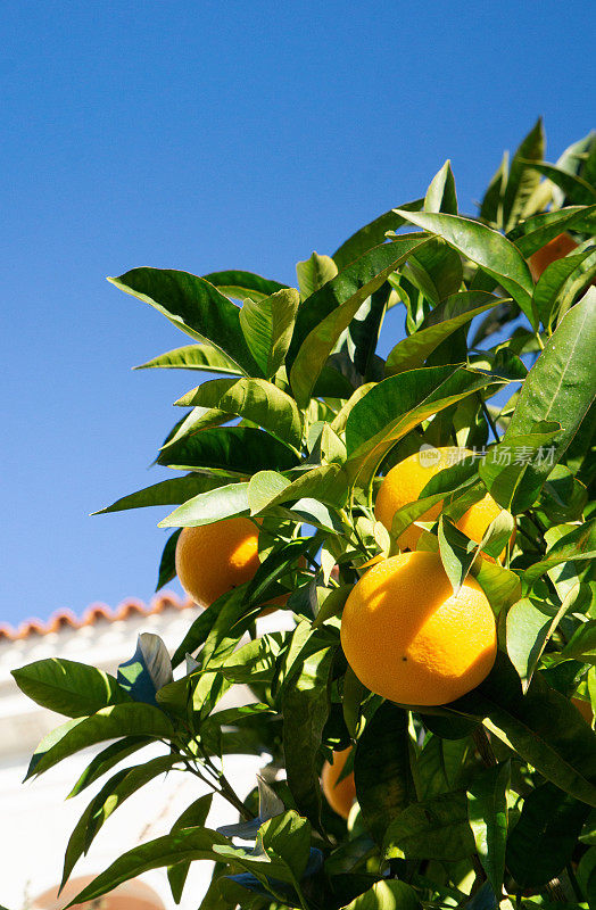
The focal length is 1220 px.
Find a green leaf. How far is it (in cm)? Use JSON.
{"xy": [307, 727], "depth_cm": 66.4}
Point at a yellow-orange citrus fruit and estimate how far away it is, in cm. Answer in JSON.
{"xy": [417, 631], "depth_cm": 58.1}
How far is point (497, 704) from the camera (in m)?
0.606
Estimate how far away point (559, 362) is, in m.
0.603
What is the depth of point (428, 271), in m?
0.746
